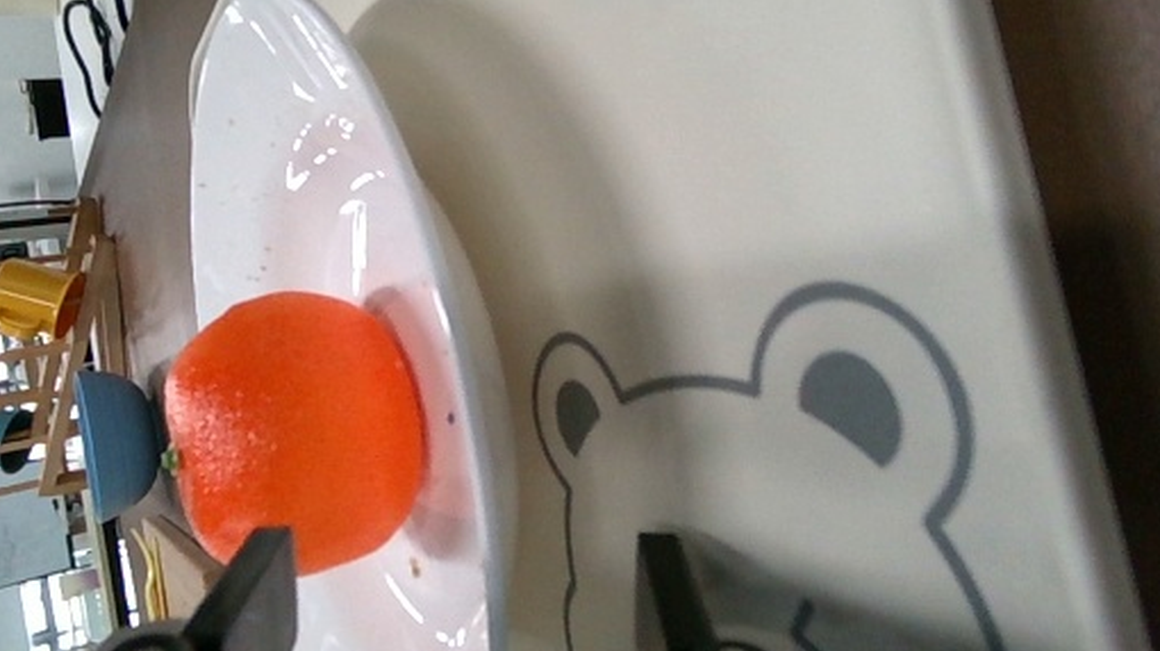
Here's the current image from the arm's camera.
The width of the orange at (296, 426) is 6.2 centimeters.
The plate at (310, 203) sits 27.8 centimeters from the camera.
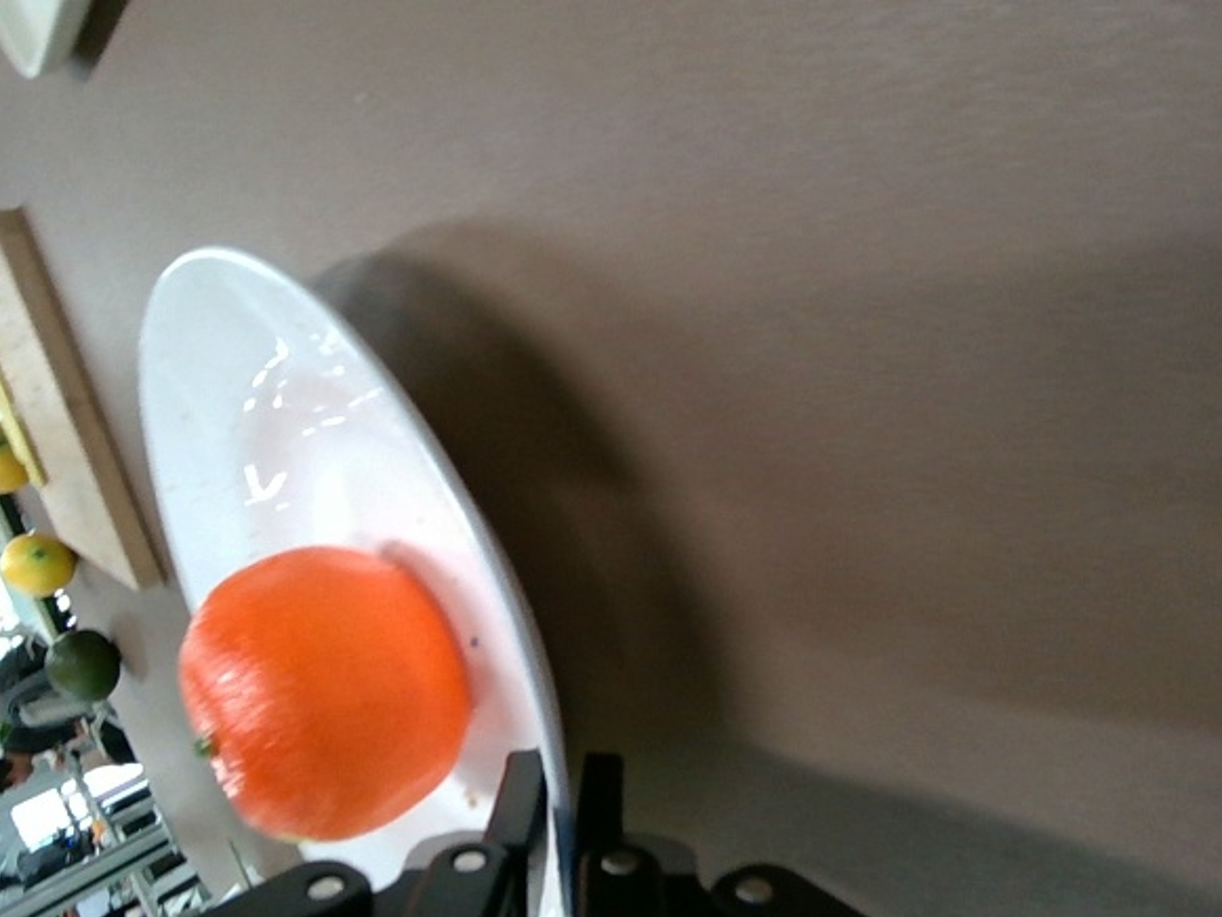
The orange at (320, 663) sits 17.7 centimeters from the camera.
